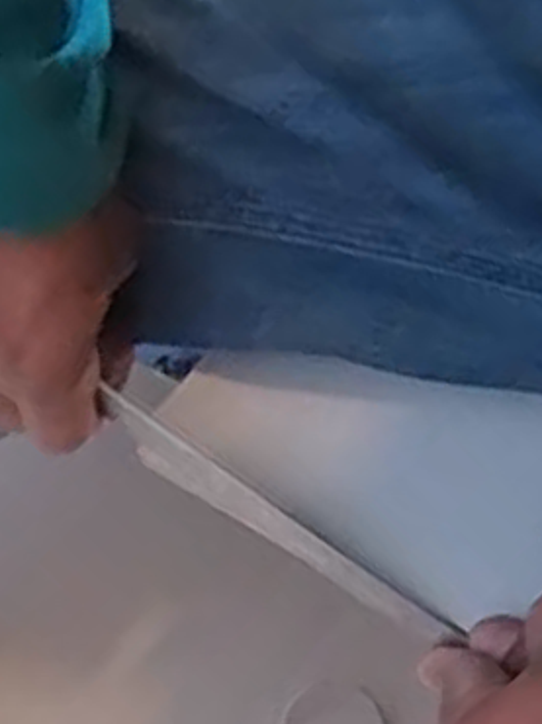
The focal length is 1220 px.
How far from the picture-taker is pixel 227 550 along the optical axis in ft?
2.60

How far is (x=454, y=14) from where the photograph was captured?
37.0 cm

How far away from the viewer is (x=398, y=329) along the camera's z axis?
0.42m

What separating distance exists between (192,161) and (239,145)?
1.9 centimetres

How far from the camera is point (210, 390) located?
0.46 m

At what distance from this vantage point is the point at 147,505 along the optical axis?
81.2cm

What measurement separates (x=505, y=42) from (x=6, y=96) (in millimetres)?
141

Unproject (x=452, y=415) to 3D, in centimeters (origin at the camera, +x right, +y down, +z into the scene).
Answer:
(6.8, 2.1, 45.6)

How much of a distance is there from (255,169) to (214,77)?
29mm

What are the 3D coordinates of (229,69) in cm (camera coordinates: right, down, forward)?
(-1.2, -8.6, 38.1)

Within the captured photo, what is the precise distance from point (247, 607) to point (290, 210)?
17.01 inches

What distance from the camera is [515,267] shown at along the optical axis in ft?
1.22

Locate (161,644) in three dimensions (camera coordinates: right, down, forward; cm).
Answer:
(-7.1, 18.2, 77.1)

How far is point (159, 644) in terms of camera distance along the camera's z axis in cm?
77.0

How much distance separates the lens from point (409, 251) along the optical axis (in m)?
0.39

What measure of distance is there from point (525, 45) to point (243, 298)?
0.12 metres

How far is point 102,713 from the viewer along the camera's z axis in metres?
0.75
